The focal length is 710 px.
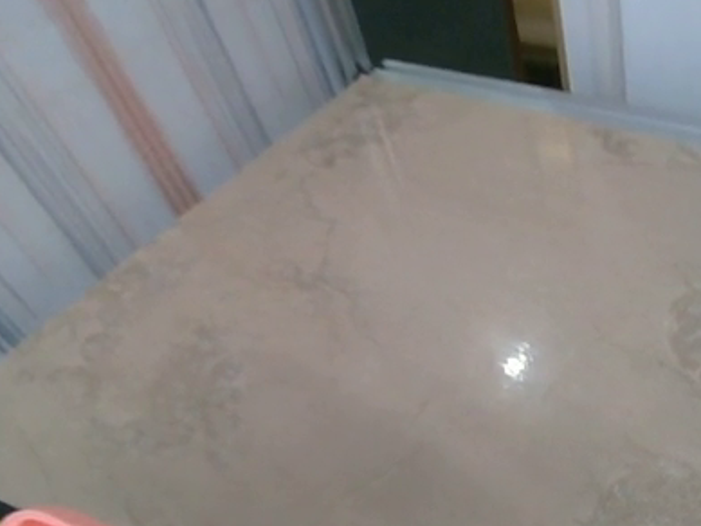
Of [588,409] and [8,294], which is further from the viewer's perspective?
[8,294]

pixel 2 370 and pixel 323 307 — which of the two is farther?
pixel 2 370

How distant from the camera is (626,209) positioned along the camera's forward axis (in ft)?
1.658

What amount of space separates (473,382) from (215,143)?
46.1 cm

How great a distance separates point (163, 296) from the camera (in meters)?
0.618

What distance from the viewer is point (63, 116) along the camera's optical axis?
67.5cm

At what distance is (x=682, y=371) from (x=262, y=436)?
26.4 centimetres

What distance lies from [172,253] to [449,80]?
0.326m

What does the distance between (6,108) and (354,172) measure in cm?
31.1

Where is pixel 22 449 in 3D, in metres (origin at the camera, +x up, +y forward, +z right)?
(-0.142, 0.532, -0.249)

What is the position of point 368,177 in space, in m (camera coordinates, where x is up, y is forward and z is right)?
(0.076, 0.646, 0.017)

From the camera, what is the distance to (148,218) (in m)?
0.760

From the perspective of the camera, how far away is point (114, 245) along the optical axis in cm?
74.3

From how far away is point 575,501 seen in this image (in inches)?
14.01

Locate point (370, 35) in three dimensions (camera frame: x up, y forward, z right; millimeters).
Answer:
(891, 2860, 81)

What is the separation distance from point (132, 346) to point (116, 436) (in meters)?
0.092

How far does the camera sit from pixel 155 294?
0.623 metres

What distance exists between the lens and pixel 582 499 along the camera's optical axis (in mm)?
355

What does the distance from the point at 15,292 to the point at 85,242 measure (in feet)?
0.270

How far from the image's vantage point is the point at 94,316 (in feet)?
2.067

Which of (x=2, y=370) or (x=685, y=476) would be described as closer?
(x=685, y=476)

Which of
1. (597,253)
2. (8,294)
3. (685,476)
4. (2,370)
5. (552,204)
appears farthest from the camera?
(8,294)

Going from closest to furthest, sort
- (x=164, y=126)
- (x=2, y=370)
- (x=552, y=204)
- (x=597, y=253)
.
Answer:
(x=597, y=253), (x=552, y=204), (x=2, y=370), (x=164, y=126)
